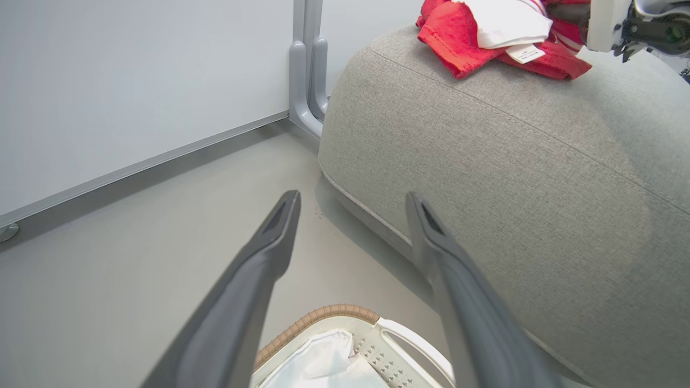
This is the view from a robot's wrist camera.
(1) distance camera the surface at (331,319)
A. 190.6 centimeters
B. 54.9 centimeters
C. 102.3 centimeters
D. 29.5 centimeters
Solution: D. 29.5 centimeters
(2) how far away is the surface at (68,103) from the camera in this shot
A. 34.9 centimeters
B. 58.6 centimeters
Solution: A. 34.9 centimeters
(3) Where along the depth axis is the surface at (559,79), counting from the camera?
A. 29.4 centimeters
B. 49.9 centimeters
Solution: A. 29.4 centimeters
